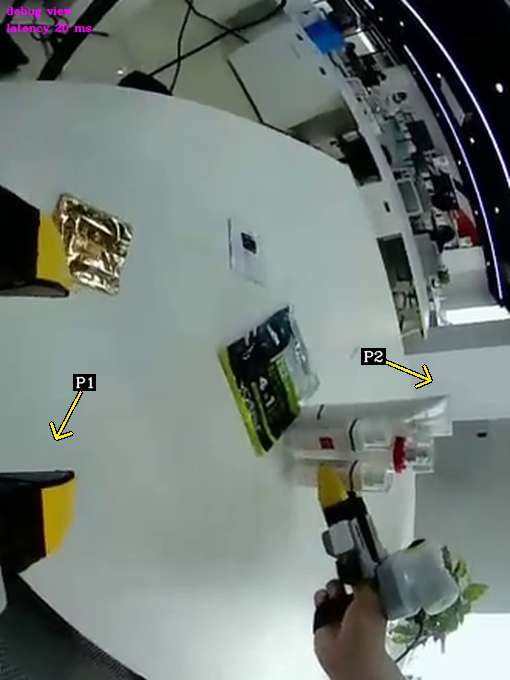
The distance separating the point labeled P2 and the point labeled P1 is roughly 293 centimeters.
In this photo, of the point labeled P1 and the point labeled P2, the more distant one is the point labeled P2.
